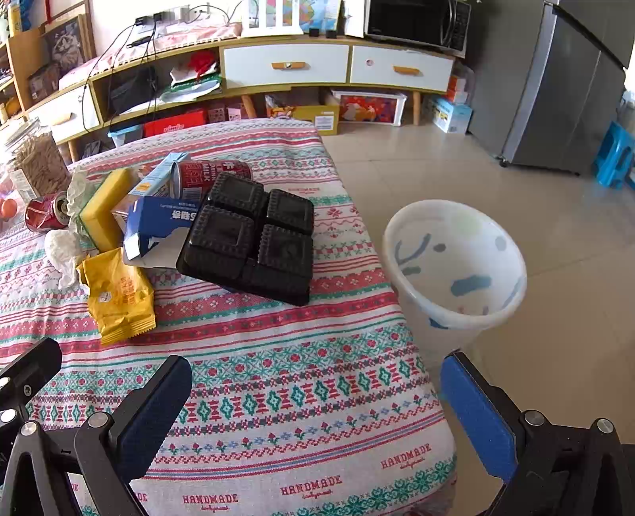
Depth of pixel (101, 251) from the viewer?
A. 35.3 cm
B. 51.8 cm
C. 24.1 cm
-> C. 24.1 cm
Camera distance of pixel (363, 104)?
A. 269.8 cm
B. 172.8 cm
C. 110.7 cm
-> C. 110.7 cm
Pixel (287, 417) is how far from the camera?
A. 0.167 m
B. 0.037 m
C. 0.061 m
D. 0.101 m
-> A. 0.167 m
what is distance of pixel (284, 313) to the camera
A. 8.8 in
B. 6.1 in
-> A. 8.8 in
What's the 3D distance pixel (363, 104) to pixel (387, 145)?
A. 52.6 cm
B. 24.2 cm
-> B. 24.2 cm
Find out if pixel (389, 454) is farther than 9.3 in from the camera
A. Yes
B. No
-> B. No
